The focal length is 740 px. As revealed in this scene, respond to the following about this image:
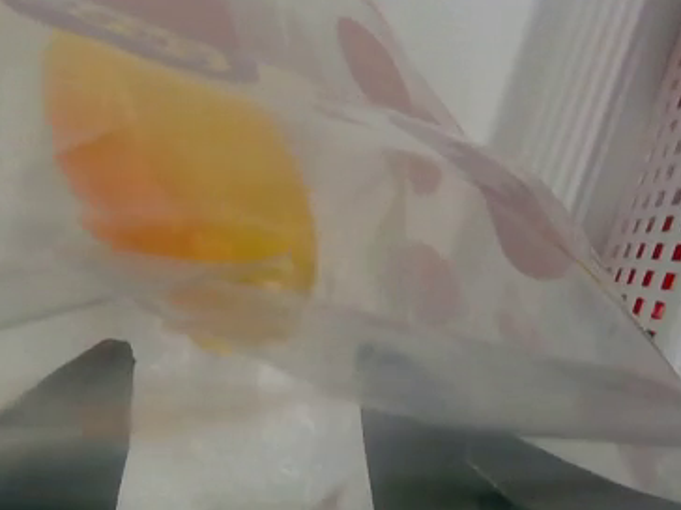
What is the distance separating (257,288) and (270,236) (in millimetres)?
22

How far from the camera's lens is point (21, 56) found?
0.28 m

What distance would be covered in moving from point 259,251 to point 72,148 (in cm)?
8.6

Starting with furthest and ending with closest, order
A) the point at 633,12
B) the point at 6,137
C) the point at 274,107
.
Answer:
the point at 633,12, the point at 274,107, the point at 6,137

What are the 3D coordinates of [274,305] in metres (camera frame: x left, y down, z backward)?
(0.028, 0.021, -0.303)

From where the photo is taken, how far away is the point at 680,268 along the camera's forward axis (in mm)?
252

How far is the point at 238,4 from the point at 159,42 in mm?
36

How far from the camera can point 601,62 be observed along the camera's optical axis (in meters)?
0.33

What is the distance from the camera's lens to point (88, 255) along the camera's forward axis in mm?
287

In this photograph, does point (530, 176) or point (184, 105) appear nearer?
point (184, 105)

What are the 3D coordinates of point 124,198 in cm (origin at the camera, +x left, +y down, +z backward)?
(8.7, -2.2, -28.7)

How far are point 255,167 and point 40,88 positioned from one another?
0.300ft

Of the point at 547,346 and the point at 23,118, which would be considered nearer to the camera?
the point at 23,118

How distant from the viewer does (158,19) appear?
289 mm

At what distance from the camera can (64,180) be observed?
0.28 m

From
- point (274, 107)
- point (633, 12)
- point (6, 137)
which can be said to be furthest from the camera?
point (633, 12)

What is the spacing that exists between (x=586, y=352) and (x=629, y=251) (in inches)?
2.22

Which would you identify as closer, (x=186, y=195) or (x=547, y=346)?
(x=186, y=195)

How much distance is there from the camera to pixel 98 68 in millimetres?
283

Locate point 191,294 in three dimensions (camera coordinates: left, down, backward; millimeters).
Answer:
(61, 16, -295)

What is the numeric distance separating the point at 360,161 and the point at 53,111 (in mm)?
129

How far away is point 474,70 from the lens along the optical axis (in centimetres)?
31.4

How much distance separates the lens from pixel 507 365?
1.089 feet
